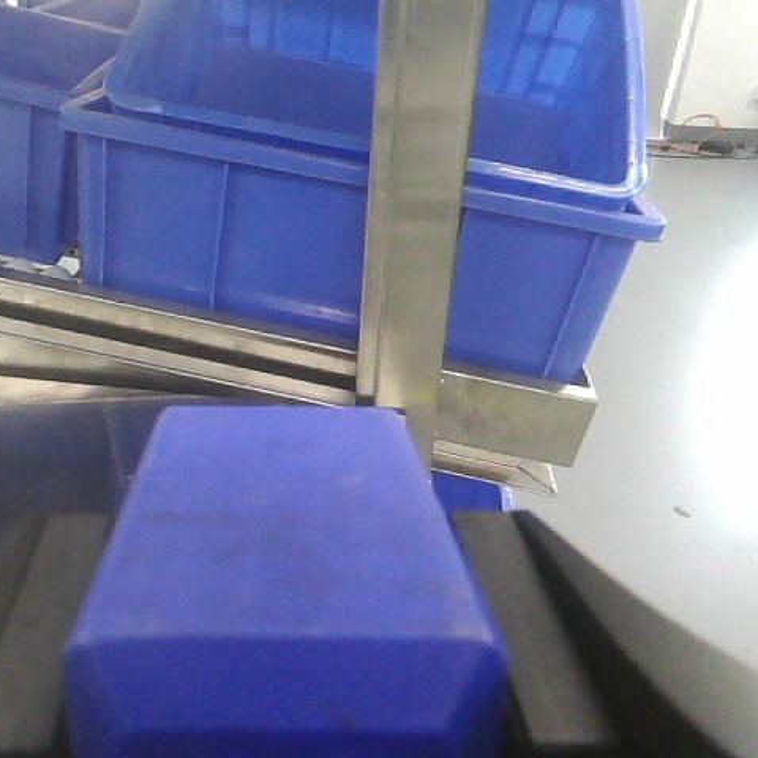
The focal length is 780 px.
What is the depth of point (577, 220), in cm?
58.5
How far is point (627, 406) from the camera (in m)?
1.99
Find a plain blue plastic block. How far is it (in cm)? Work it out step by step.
Location: (285, 607)
Endpoints: (93, 581), (472, 581)
Span in pixels = 472 - 93 = 379 px
Physical span ≈ 3.9 cm
Distance = focal length · physical span / span in pixels = 780 · 3.9 / 379 = 8.0 cm
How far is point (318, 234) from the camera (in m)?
0.64
